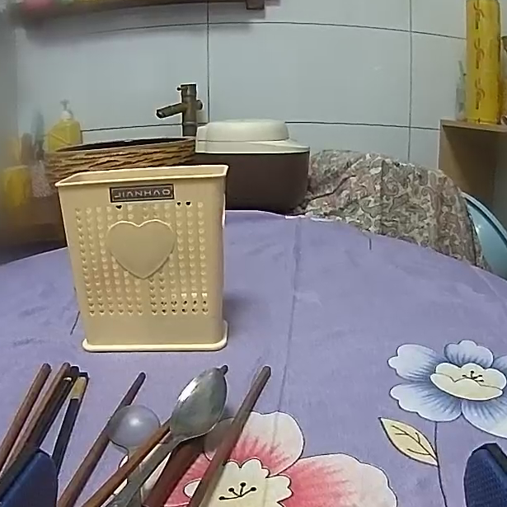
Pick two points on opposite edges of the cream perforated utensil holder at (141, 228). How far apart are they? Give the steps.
Actual size ≈ 13.1 cm
Opposite edges: (71, 258), (222, 257)
Size in pixels = √((222 − 71)² + (258 − 257)²) = 151 px
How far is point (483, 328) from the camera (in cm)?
47.2
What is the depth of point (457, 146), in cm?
140.5
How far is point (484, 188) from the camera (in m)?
1.453
